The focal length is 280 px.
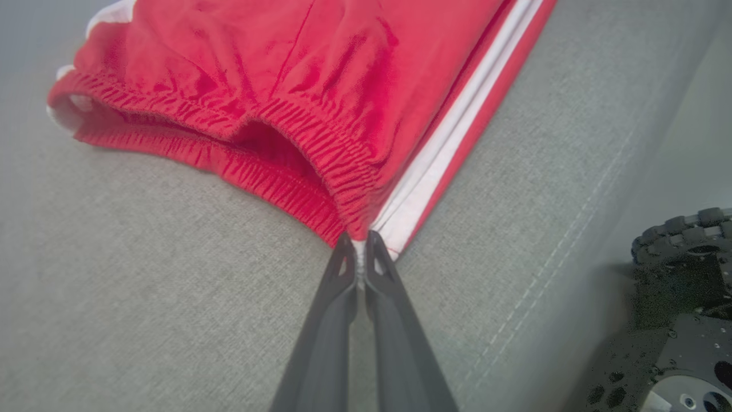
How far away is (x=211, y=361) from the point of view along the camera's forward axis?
4.26 inches

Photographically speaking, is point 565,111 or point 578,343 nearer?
point 578,343

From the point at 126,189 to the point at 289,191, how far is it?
8.7 centimetres

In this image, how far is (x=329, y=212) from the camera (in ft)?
0.398

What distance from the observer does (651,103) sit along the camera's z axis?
150 mm

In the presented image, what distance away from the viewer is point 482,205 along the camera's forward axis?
130 mm

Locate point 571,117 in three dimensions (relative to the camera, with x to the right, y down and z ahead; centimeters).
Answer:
(10.9, -5.4, 14.5)

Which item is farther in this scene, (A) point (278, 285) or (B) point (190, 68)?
(B) point (190, 68)

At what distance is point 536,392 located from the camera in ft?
0.356

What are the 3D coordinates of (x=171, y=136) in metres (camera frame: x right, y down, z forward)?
(-0.100, -0.043, 0.143)

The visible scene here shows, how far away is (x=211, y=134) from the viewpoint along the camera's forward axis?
13.0 centimetres

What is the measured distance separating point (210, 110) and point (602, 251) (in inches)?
7.71

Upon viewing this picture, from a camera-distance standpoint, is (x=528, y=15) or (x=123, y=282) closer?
(x=123, y=282)

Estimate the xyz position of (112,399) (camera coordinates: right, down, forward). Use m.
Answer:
(-0.097, 0.070, 0.103)

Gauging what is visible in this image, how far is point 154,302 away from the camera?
0.381ft

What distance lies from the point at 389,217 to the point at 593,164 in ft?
0.358

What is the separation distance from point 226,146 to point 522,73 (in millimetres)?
167

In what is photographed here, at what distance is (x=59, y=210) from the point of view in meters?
0.138

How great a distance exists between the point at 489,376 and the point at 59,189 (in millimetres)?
230

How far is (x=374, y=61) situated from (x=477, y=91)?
0.053 metres

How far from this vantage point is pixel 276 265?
121 millimetres
